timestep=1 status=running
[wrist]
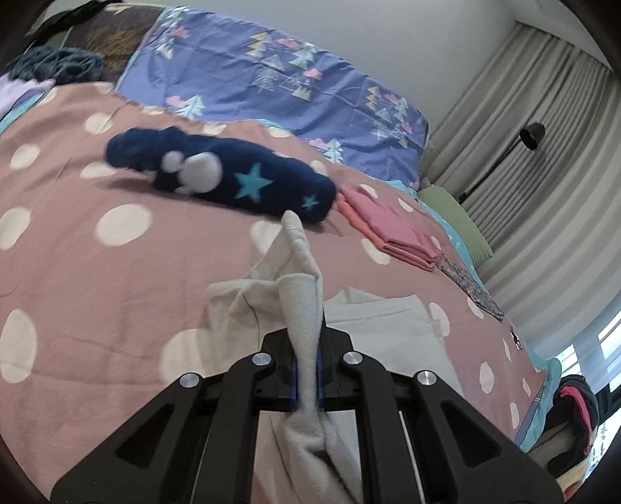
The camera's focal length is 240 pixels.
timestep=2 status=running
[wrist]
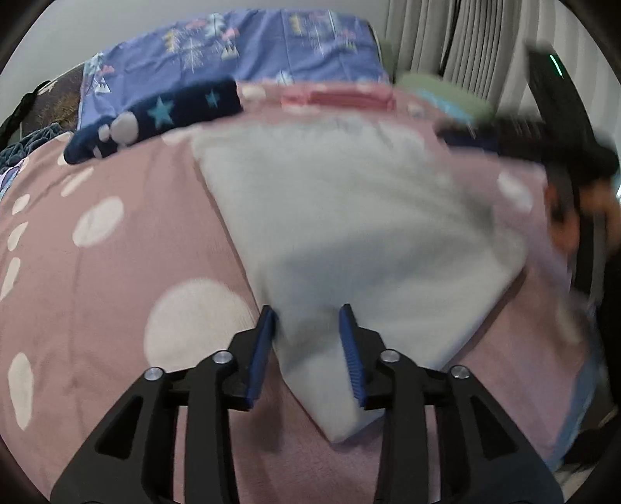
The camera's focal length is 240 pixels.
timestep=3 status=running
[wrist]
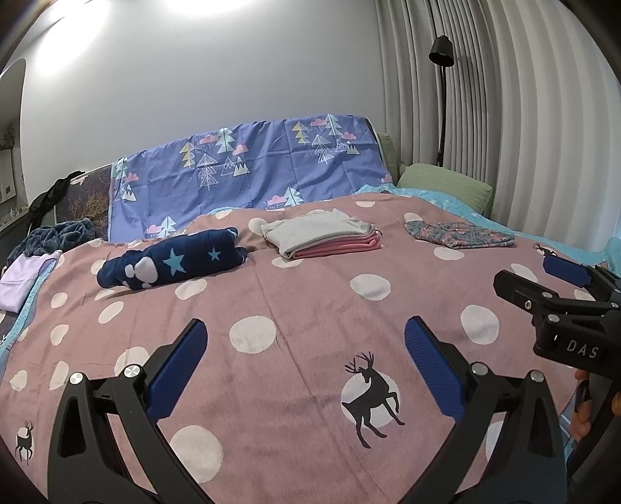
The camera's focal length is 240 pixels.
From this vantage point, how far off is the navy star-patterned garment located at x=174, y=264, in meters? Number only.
0.454

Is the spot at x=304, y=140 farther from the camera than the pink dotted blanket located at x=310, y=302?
yes

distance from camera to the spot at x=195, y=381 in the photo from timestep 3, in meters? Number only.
0.240

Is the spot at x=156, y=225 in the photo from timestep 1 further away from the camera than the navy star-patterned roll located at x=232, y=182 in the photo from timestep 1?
no

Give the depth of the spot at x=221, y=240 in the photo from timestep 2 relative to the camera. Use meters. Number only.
0.151

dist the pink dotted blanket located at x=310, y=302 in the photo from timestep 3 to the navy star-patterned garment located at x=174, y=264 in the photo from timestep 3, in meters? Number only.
0.308

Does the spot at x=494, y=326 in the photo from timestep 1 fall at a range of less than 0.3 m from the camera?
no

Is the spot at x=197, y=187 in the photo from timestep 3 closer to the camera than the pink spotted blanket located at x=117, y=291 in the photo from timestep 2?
no

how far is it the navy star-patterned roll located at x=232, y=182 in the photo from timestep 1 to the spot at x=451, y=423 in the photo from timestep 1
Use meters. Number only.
0.341

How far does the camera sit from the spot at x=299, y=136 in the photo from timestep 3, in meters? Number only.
1.145

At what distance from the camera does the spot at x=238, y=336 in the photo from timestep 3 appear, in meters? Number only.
0.310

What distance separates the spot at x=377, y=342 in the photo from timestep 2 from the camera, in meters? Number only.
0.087

